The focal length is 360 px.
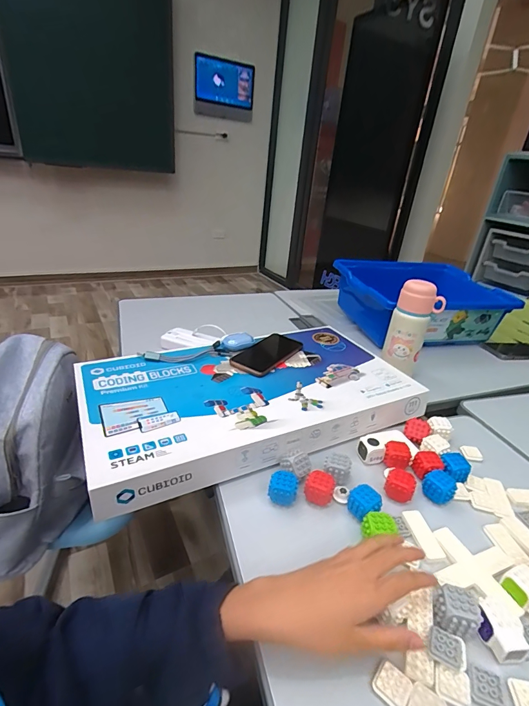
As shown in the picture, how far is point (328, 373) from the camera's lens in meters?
0.671

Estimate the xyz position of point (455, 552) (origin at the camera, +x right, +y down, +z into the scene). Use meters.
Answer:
(0.223, 0.233, 0.421)

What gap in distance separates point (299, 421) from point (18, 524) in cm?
48.4

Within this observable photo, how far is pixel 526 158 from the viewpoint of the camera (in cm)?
214.2

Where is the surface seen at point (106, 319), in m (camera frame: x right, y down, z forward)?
(-1.034, -0.217, 2.355)

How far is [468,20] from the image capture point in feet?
5.655

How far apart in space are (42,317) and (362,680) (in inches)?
95.60

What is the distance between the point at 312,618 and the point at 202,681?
0.104 meters

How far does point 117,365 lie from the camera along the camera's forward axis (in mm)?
637

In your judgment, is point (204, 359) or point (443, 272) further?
point (443, 272)

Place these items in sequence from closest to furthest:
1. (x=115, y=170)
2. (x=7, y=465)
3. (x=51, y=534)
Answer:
(x=7, y=465)
(x=51, y=534)
(x=115, y=170)

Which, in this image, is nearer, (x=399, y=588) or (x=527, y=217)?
(x=399, y=588)

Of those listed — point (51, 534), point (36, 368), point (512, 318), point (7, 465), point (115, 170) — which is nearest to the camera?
point (7, 465)

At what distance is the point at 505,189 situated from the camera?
2.215m

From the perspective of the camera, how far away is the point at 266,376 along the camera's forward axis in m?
0.642

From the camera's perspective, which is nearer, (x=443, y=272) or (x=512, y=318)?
(x=443, y=272)

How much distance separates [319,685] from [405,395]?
42.1cm

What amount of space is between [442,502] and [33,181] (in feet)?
8.980

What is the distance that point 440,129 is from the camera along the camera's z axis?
191.1 centimetres

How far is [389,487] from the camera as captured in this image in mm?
485

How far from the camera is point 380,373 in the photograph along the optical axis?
0.684 metres

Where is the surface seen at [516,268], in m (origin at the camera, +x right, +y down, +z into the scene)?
(1.482, -0.495, 2.122)

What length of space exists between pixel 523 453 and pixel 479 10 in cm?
213.2
